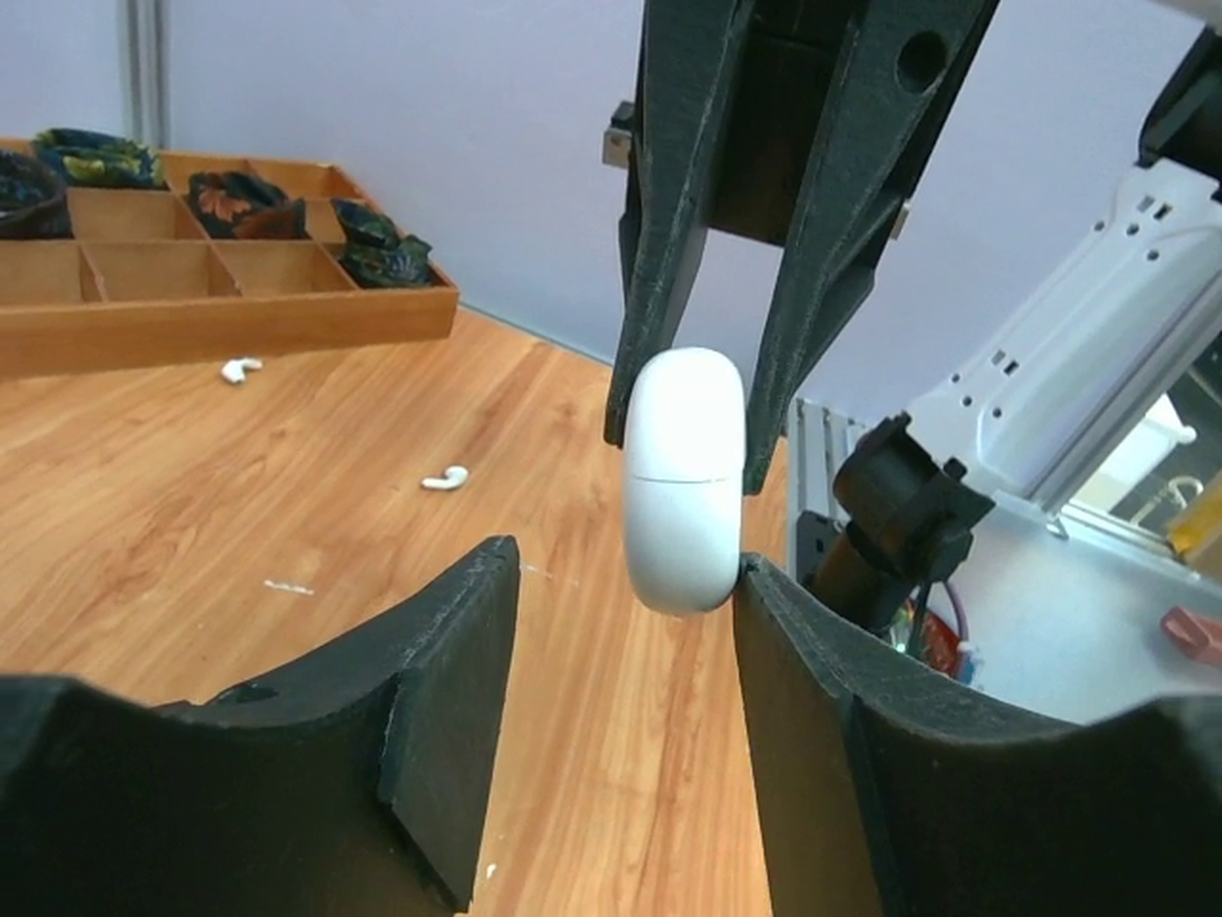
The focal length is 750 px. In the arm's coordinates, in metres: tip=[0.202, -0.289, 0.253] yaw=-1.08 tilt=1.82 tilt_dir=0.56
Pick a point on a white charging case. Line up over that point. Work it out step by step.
White charging case: at (684, 434)
Where the gripper would land: (619, 557)
Error right in the image ≈ 0.000 m
Error up in the image ≈ -0.009 m (measured parallel to the ground, though from here the point appears above the landing spot)
Image right, in the arm's axes = (cos(yaw), sin(yaw)) = (cos(-1.08), sin(-1.08)) = (0.471, -0.882)
Image up, in the arm's axes = (-sin(yaw), cos(yaw)) = (0.882, 0.471)
Move = error right · image right + error up · image up = 0.000 · (0.471, -0.882) + (-0.009) · (0.882, 0.471) = (-0.008, -0.004) m
Goal = tip + move = (0.202, -0.289) + (-0.008, -0.004) = (0.194, -0.293) m
Length of the move = √((-0.008)² + (-0.004)²) = 0.009 m
Lined up before moving (within 0.02 m)? 0.009 < 0.02, so yes
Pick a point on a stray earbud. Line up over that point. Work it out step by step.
Stray earbud: at (455, 476)
Where the gripper would land: (619, 557)
Error right in the image ≈ -0.057 m
Error up in the image ≈ 0.305 m
Image right, in the arm's axes = (cos(yaw), sin(yaw)) = (cos(-1.08), sin(-1.08)) = (0.471, -0.882)
Image up, in the arm's axes = (-sin(yaw), cos(yaw)) = (0.882, 0.471)
Move = error right · image right + error up · image up = -0.057 · (0.471, -0.882) + 0.305 · (0.882, 0.471) = (0.242, 0.194) m
Goal = tip + move = (0.202, -0.289) + (0.242, 0.194) = (0.444, -0.095) m
Length of the move = √(0.242² + 0.194²) = 0.310 m
Lined up before moving (within 0.02 m)? 0.310 ≥ 0.02, so no
